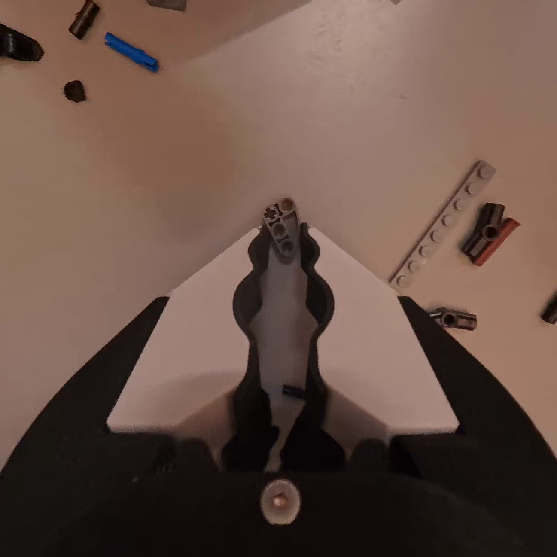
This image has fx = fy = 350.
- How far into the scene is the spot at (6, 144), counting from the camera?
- ~15.8 cm.
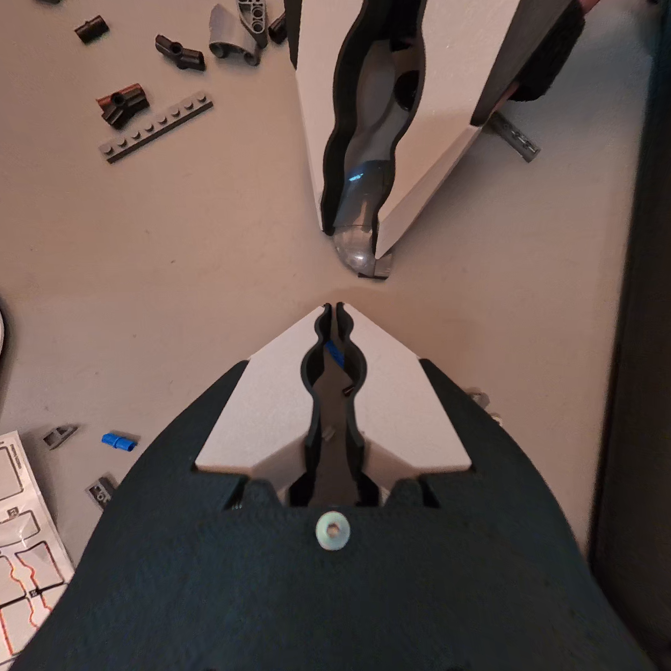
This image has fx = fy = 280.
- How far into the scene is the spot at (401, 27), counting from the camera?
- ~11.1 cm.
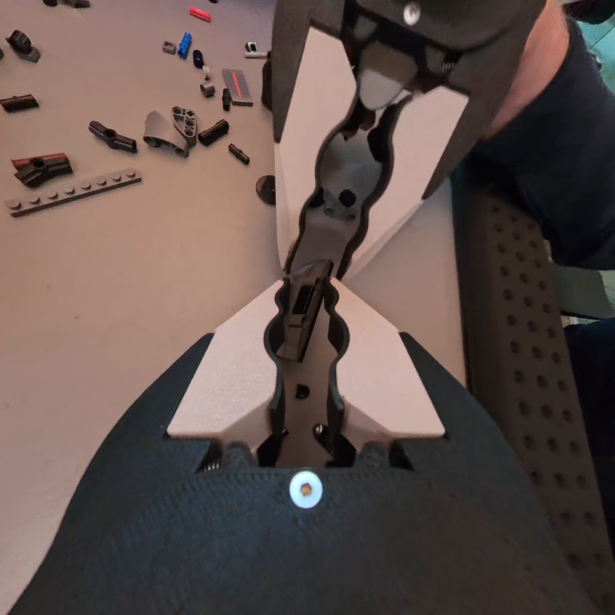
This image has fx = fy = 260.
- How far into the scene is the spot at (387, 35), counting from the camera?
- ~10.6 cm.
